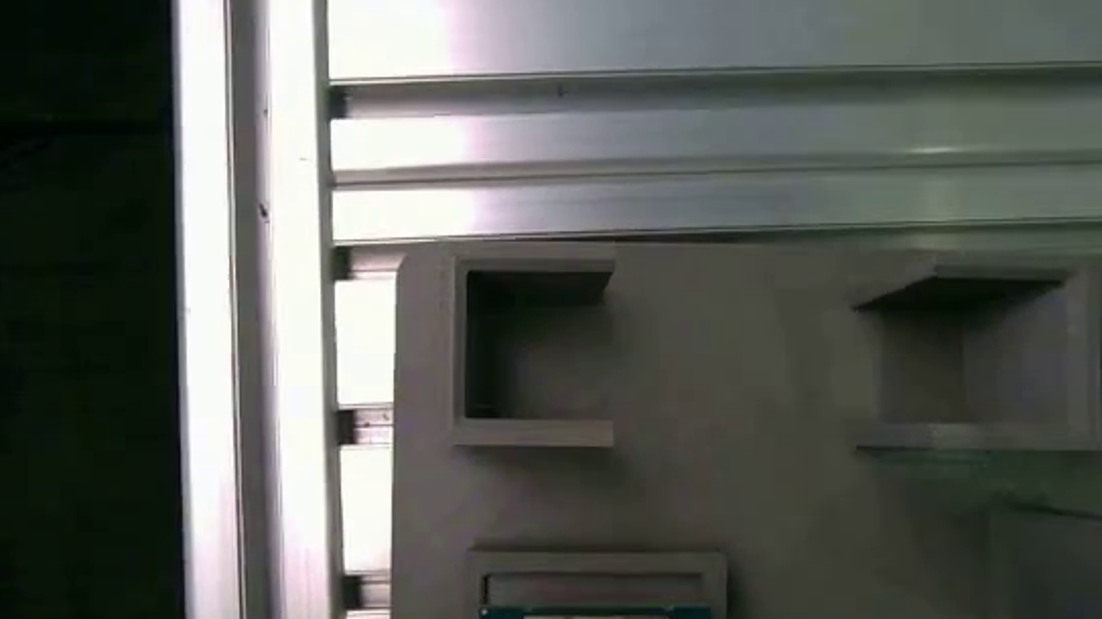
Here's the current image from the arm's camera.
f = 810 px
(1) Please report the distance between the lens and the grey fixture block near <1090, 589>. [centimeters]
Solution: 15.9 cm
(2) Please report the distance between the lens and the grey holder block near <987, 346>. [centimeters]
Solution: 18.0 cm
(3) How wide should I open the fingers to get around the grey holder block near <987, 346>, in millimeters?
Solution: 47 mm
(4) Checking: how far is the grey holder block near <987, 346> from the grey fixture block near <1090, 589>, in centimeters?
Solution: 5.5 cm
